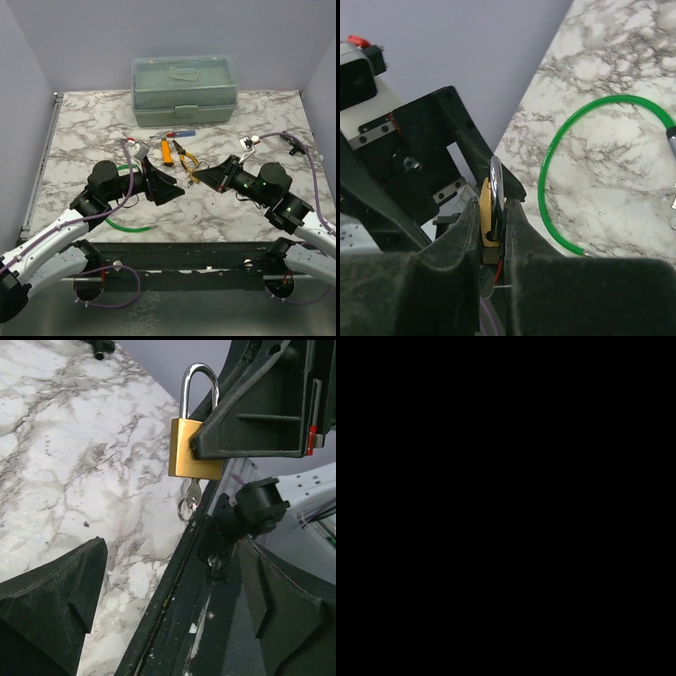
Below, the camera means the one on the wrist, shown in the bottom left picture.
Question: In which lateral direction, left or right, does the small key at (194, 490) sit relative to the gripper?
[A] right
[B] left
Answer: [A] right

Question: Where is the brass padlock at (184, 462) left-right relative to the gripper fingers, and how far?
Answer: 0.6 centimetres to the right

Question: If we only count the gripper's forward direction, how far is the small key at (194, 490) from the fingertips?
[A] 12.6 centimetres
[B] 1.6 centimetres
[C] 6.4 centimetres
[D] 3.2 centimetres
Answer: [D] 3.2 centimetres

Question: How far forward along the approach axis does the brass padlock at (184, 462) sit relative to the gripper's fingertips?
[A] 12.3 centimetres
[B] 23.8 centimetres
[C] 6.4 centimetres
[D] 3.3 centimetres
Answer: [D] 3.3 centimetres

